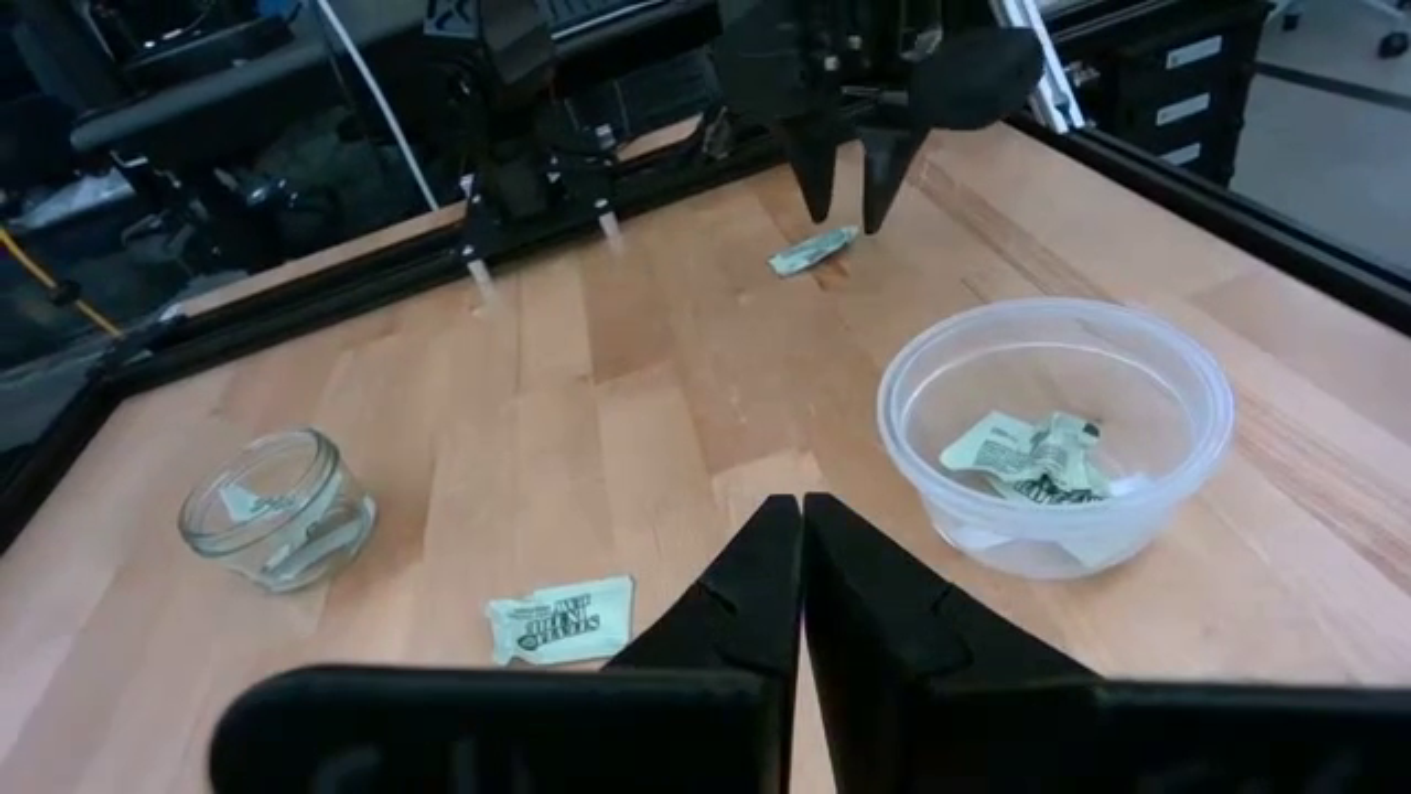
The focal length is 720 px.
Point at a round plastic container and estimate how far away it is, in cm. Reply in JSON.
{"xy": [1041, 356], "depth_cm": 28.0}
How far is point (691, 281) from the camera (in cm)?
46.1
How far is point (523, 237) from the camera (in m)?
0.543
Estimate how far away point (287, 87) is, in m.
0.774
